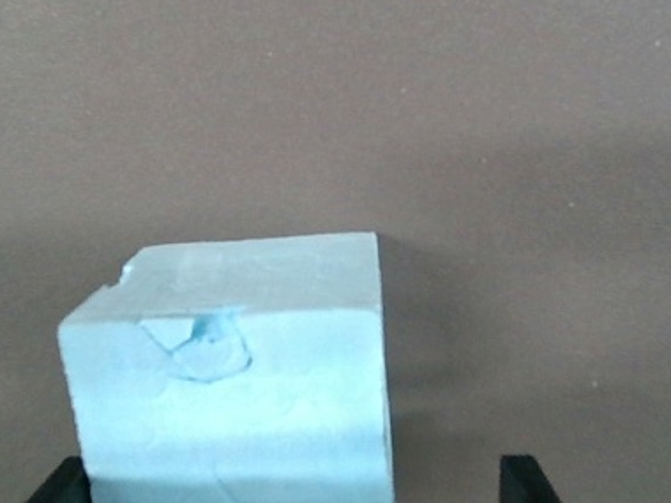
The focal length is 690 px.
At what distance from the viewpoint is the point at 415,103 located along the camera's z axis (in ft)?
0.559

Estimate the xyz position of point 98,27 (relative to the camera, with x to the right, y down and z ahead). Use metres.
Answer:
(-0.058, -0.055, 0.166)

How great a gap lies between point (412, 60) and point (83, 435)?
0.369 ft

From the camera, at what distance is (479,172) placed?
0.574 feet

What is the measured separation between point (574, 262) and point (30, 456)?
0.532ft

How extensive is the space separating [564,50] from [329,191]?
68 mm

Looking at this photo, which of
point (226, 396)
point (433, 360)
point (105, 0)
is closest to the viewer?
point (226, 396)

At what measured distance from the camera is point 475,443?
19.6 cm

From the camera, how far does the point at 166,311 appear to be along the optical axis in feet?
0.425

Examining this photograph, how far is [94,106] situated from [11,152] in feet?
0.083

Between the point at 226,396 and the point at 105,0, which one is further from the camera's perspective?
the point at 105,0

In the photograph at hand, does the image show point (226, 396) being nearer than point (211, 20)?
Yes

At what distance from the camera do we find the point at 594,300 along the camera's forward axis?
0.604 feet

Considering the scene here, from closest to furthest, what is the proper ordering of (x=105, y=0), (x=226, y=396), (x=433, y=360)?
(x=226, y=396) → (x=105, y=0) → (x=433, y=360)

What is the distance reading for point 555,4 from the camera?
164 mm

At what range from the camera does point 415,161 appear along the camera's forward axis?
0.572ft

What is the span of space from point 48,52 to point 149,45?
2.5 centimetres

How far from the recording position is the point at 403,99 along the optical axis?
6.70 inches

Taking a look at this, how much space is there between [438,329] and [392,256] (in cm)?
2.4

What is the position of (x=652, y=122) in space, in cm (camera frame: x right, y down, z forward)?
(8.0, -3.3, 17.1)

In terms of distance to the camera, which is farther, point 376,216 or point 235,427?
point 376,216

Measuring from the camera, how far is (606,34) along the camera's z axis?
0.166 m

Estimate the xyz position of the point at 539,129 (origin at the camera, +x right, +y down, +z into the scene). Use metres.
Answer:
(0.051, -0.031, 0.172)
